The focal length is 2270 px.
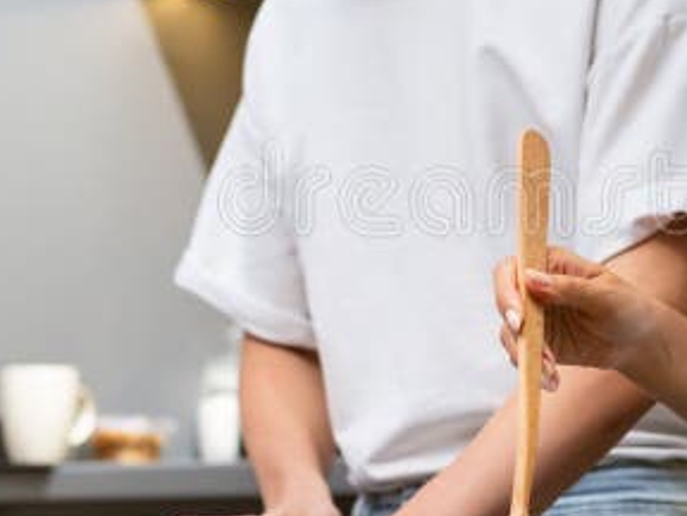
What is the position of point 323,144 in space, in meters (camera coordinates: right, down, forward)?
(-0.02, -0.10, 1.95)

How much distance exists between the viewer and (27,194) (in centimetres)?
365

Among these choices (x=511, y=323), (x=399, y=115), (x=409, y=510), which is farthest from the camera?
(x=399, y=115)

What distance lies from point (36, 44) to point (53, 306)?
1.38 ft

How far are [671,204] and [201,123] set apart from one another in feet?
7.48

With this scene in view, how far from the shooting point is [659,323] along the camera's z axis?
143cm

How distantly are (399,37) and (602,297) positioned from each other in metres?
0.59

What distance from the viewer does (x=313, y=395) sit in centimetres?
202

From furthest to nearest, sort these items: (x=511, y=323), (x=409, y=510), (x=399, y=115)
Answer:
(x=399, y=115), (x=409, y=510), (x=511, y=323)

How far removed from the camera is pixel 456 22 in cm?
188

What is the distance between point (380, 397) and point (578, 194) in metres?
0.23

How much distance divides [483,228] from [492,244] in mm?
16

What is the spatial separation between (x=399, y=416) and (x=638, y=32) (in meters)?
0.36

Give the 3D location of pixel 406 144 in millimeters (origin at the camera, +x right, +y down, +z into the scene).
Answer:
(52, -94, 1888)

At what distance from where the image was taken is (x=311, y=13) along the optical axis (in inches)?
79.0

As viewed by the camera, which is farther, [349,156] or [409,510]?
[349,156]

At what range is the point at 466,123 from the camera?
185cm

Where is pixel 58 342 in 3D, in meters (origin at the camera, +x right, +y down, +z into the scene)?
(-0.45, 0.13, 3.67)

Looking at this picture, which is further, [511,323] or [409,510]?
[409,510]

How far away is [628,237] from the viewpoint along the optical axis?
5.59 feet

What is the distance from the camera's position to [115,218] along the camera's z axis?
12.3 feet

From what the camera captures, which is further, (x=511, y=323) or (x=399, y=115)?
(x=399, y=115)

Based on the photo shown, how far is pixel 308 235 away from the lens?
1.94m
